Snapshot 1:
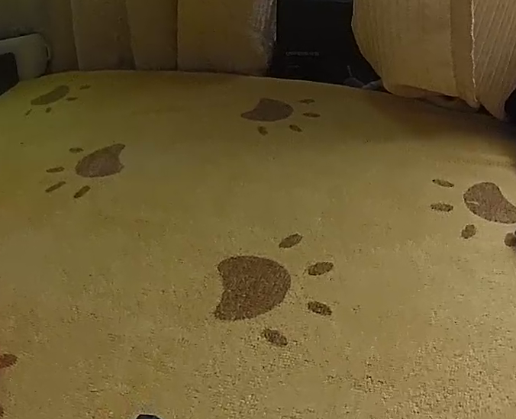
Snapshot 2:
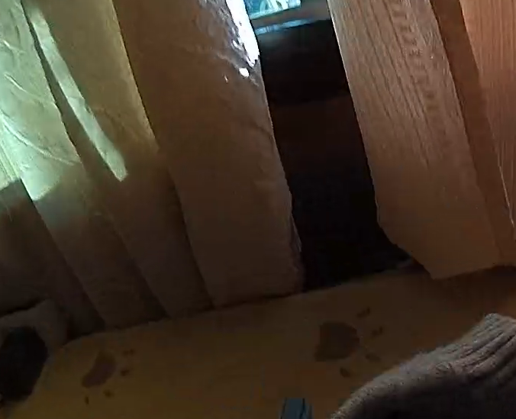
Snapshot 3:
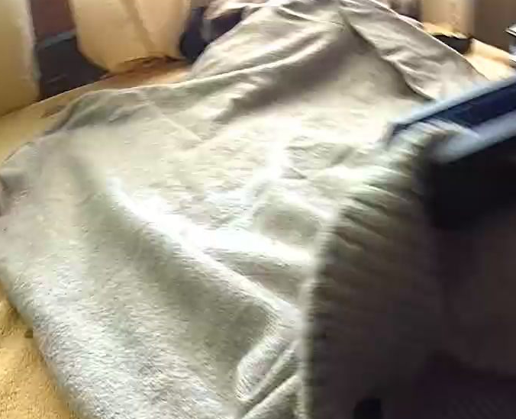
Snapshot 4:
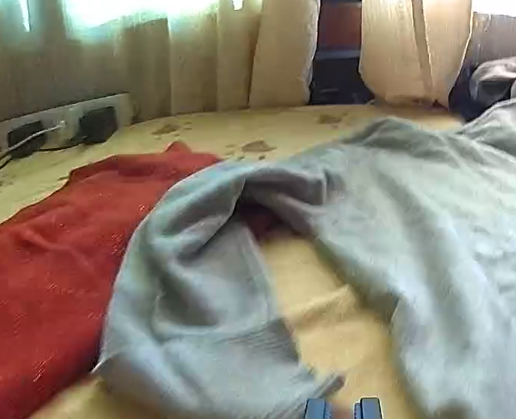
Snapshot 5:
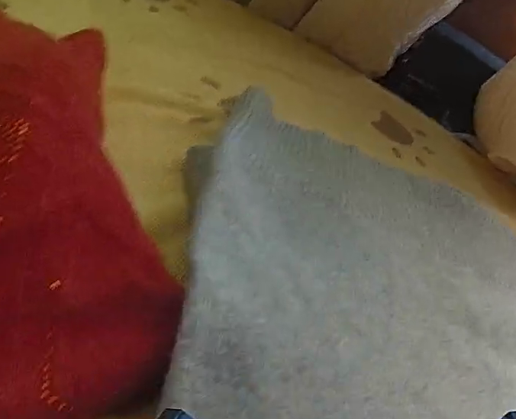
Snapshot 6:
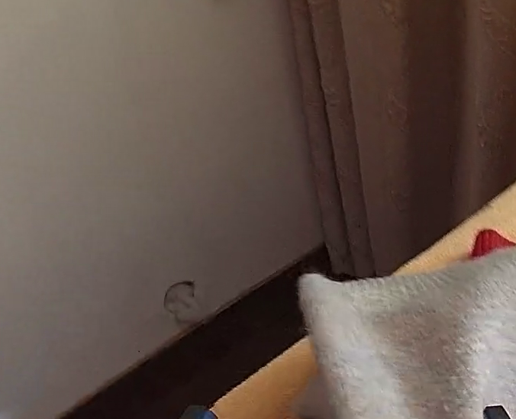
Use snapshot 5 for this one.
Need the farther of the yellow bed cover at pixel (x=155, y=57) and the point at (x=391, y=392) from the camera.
the yellow bed cover at pixel (x=155, y=57)
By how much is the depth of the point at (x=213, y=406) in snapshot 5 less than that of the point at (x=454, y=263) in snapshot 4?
185 mm
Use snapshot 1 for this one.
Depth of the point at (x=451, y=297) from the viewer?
about 208 mm
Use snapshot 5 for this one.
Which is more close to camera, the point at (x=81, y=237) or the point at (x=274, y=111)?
the point at (x=81, y=237)
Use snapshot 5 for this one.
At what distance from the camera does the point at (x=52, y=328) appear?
about 122 mm
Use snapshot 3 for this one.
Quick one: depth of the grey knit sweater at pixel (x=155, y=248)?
about 287 mm
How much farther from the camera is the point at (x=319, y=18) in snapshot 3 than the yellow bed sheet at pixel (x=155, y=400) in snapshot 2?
177 mm
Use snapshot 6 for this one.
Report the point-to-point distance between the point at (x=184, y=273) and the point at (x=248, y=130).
about 305 mm
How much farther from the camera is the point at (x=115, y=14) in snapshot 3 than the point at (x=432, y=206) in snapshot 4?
180 mm
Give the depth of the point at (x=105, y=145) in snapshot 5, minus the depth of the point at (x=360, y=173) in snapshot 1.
-82 mm
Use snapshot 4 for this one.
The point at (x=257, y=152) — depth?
about 545 mm
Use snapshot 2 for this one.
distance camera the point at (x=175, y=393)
about 361 mm
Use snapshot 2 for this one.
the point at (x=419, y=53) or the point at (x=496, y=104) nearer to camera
the point at (x=419, y=53)
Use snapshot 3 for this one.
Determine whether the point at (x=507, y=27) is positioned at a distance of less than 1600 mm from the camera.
yes
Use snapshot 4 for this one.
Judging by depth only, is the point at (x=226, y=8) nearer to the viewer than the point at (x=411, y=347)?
no
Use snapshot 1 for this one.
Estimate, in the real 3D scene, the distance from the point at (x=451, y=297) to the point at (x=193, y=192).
about 160 mm
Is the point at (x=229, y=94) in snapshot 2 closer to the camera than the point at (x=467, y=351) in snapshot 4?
no
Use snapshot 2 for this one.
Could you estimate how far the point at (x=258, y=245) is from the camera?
about 370 mm
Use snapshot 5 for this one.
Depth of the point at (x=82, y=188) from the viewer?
about 145 mm
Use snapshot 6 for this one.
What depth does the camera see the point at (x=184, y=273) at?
about 924 mm
